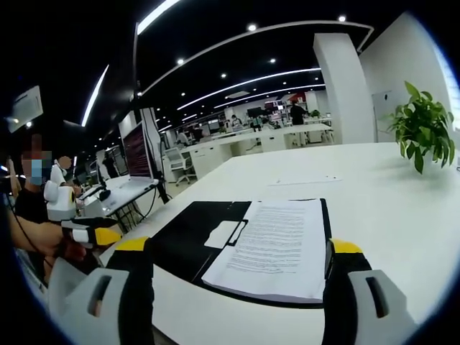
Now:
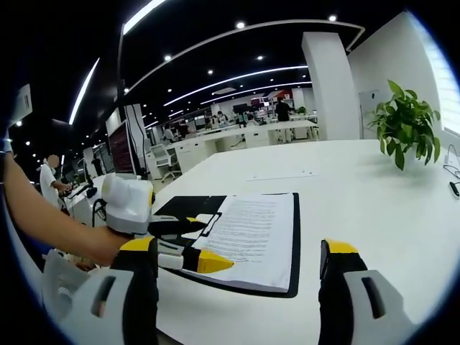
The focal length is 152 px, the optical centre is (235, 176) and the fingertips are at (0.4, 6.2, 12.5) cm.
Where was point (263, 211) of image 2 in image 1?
[292, 218]
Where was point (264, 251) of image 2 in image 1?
[298, 262]
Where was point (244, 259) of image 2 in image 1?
[278, 271]
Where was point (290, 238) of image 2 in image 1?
[322, 246]
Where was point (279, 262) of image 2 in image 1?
[314, 273]
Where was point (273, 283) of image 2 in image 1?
[311, 295]
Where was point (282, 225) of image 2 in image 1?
[313, 233]
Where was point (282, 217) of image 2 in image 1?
[312, 224]
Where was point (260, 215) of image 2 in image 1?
[290, 223]
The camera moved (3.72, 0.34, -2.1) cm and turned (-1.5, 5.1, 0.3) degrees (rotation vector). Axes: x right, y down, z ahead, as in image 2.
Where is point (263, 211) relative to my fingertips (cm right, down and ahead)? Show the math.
Same point in image 1: (292, 218)
Lens distortion: too large to triangulate
Depth by eye ≈ 37.7 cm
Right of the camera ≈ 7.0 cm
Down from the camera ≈ 9.0 cm
Offset = (right, down, depth) - fingertips = (7.0, 9.0, 37.7) - (0.4, 6.2, 12.5) = (6.6, 2.8, 25.2) cm
Would closing now pinch that exact spot? no
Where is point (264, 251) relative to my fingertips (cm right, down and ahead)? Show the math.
Same point in image 1: (298, 262)
Lens distortion: too large to triangulate
Depth by eye ≈ 25.5 cm
Right of the camera ≈ 5.4 cm
Down from the camera ≈ 14.1 cm
Offset = (right, down, depth) - fingertips = (5.4, 14.1, 25.5) - (0.4, 6.2, 12.5) = (5.0, 7.9, 13.0) cm
Would closing now pinch that exact spot? no
